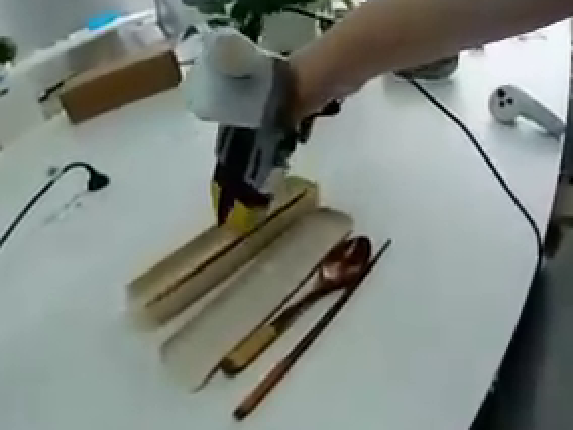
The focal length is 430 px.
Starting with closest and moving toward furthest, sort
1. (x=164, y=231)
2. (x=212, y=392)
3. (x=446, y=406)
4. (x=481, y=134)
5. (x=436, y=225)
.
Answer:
1. (x=446, y=406)
2. (x=212, y=392)
3. (x=436, y=225)
4. (x=164, y=231)
5. (x=481, y=134)

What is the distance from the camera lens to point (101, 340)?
14.41 inches

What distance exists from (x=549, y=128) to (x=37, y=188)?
2.877 feet

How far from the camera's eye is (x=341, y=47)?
0.324 meters

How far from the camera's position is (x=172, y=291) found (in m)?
0.381

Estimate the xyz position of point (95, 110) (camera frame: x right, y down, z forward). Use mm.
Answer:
(-457, -278, 970)

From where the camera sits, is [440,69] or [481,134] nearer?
[481,134]

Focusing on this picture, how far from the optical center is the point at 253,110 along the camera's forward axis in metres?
0.329

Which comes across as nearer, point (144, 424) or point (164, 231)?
point (144, 424)

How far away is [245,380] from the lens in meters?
0.311

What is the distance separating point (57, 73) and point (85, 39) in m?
0.909

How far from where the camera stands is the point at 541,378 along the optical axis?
269 mm

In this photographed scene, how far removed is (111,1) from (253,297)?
4.536 m

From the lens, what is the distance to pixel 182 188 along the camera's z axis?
0.575m

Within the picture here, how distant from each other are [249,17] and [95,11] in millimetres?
4014

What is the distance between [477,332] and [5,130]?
3.110m

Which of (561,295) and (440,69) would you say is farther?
(440,69)

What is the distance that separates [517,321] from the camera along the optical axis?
0.315m

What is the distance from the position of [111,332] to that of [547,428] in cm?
38.6

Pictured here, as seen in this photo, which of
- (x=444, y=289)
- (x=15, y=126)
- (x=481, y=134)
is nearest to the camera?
(x=444, y=289)

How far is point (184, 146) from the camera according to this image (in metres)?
0.690

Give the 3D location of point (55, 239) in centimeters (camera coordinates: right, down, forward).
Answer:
(-32.0, 2.5, 53.5)

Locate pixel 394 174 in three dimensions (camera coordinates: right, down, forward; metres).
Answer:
(0.133, -0.052, 0.516)
